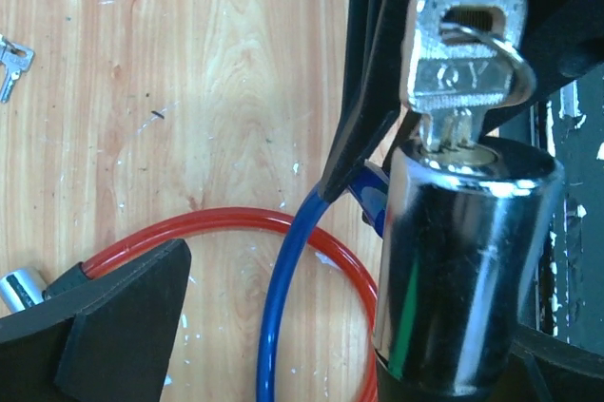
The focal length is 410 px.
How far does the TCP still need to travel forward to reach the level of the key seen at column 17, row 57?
About 18.5 centimetres.
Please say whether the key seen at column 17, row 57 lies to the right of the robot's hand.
No
